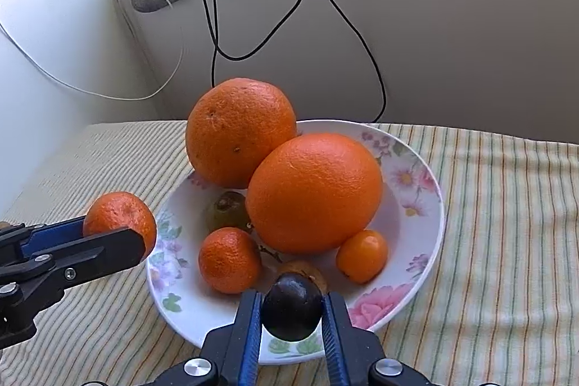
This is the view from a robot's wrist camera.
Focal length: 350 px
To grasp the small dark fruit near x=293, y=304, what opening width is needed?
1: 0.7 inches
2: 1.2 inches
1
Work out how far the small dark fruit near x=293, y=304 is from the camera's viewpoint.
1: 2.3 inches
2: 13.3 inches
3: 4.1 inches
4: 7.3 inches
3
